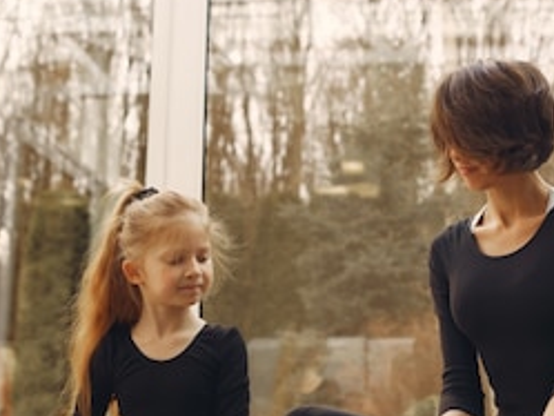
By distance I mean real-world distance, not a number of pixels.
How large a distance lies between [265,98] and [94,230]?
2.42ft

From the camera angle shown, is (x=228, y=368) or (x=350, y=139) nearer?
(x=228, y=368)

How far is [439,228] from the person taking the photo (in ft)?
10.1

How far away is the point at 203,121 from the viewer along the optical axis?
3.20m

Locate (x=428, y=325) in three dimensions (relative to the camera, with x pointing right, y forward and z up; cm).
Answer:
(47, 304, -37)

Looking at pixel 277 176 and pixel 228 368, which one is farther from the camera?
pixel 277 176

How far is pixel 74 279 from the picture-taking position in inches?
132

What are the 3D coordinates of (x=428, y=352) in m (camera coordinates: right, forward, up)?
(0.47, 3.01, -0.45)

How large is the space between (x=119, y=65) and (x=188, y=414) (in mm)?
1938

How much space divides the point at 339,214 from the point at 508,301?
1.53 meters

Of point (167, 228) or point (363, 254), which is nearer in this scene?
point (167, 228)

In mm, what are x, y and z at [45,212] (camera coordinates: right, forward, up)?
(-792, 3414, -12)

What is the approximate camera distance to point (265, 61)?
3.27 metres

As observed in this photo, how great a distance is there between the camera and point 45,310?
3360 mm

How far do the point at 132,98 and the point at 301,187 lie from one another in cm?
69

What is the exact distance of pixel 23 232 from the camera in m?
3.42

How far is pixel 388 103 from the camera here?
3.18 metres

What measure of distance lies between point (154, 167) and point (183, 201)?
52.3 inches

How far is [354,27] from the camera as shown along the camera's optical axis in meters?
3.26

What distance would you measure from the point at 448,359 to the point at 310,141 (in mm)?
1497

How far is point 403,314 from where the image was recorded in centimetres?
306
